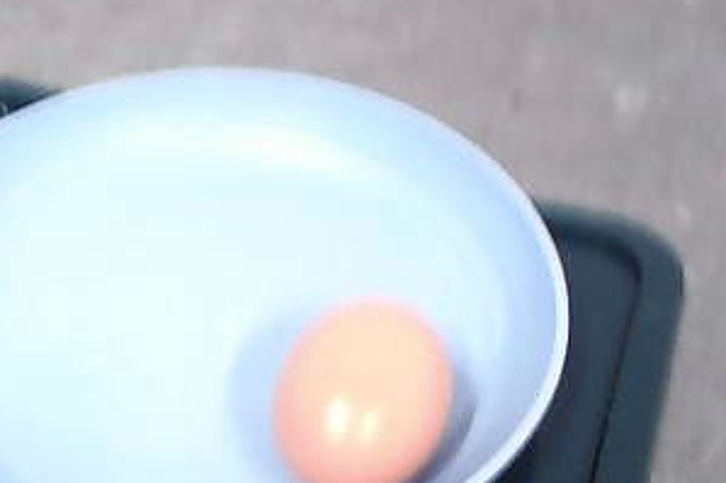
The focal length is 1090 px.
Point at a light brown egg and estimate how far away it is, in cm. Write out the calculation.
Pixel: (365, 394)
Endpoints: (280, 379), (445, 421)
Apparent size = sqrt((445 - 280)^2 + (421 - 379)^2) = 170 px
Real size: about 4.1 cm
Distance from the camera = focal length * real size / apparent size = 1090 * 4.1 / 170 = 26.3 cm
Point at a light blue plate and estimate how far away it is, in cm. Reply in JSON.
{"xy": [78, 304], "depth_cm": 33.5}
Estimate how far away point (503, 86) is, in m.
0.41
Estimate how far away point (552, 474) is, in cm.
29.1
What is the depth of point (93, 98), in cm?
36.6
